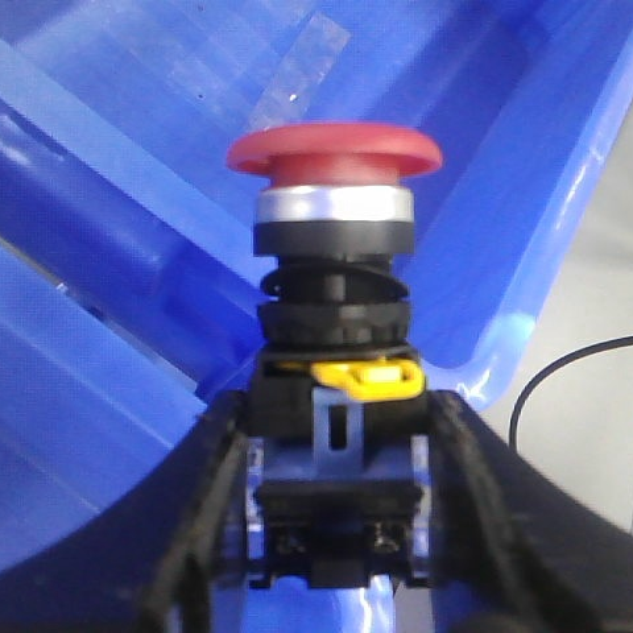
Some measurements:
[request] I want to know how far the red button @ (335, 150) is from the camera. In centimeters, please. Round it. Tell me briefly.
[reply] The red button @ (335, 150) has a depth from the camera of 11 cm.
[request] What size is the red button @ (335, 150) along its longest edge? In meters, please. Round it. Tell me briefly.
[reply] Based on the photo, the length of the red button @ (335, 150) is estimated at 0.04 m.
